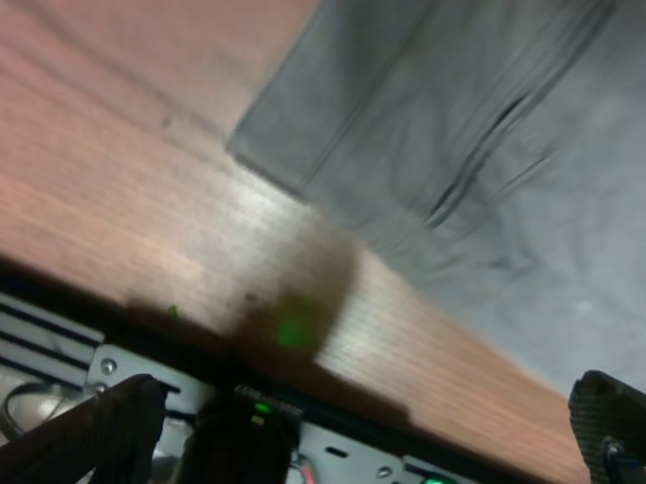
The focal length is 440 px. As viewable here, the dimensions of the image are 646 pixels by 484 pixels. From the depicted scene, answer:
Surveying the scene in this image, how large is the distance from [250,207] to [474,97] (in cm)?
12.9

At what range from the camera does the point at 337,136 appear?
20.5 cm

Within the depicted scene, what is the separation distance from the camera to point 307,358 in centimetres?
28.4

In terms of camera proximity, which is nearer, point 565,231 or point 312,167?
point 312,167

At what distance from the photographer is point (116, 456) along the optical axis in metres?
0.08

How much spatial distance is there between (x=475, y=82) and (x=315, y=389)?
212 millimetres

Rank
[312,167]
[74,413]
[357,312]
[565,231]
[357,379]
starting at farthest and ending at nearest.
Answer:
[357,379] > [357,312] > [565,231] > [312,167] > [74,413]

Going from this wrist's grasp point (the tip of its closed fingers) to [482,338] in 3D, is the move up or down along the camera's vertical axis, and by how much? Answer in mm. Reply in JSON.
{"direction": "down", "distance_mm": 26}

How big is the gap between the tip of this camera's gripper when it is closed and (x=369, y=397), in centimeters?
21.2

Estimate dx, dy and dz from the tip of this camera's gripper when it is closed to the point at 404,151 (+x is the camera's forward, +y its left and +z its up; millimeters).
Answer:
(112, -30, 78)

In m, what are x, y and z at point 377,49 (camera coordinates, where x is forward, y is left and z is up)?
(0.198, -0.025, 0.088)

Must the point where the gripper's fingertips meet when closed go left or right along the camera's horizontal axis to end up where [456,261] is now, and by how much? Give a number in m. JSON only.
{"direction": "right", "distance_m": 0.064}

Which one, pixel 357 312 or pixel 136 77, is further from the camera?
pixel 357 312

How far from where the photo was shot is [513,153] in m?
0.21

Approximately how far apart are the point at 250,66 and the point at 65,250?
156mm

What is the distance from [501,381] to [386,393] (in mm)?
76

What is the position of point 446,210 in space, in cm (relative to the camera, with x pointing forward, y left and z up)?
(21.9, -6.3, 1.6)

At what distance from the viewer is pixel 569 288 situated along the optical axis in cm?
24.2

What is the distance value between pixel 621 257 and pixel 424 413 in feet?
0.53

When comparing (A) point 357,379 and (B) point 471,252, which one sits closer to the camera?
(B) point 471,252

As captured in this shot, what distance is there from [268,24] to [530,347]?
235mm

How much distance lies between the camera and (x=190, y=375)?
268 millimetres

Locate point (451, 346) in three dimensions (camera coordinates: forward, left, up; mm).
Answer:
(269, -81, -66)

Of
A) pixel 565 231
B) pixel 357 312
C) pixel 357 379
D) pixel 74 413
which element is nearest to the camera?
pixel 74 413

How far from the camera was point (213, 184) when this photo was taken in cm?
24.1

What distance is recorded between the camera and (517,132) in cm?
20.6

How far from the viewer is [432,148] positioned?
207 mm
